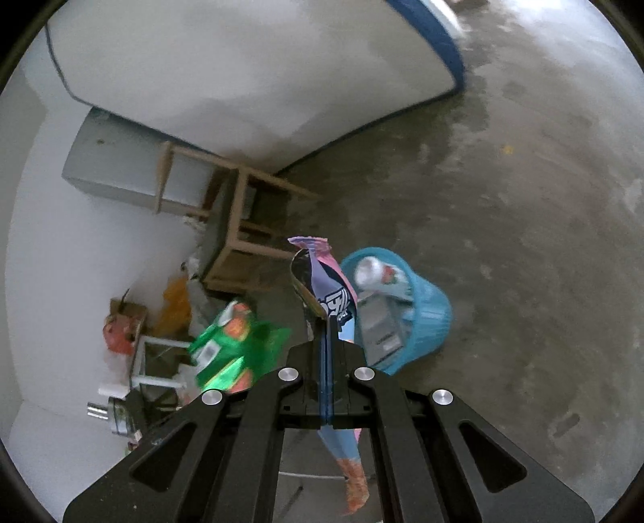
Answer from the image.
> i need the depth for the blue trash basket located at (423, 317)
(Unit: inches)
15.0
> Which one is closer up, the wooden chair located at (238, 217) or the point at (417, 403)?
point at (417, 403)
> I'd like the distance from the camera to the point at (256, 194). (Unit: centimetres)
168.2
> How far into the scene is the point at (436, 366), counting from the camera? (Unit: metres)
0.489
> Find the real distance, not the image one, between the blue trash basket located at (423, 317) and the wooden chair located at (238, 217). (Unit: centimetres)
62.1
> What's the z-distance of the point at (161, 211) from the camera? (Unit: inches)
71.9
